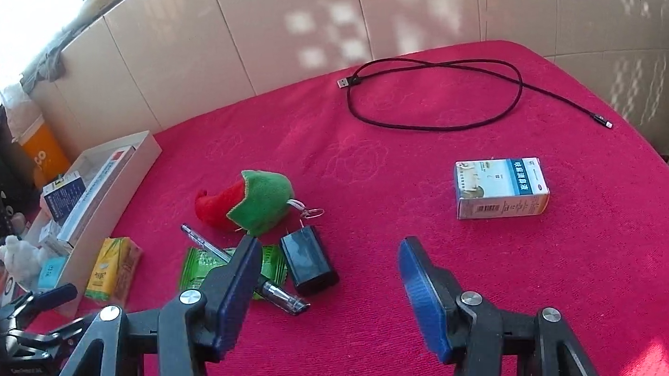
Input: Tell me the distance from the camera to the glossy black charger.
Output: 0.184 m
Input: Please work out how wide the glossy black charger is.
Output: 0.028 m
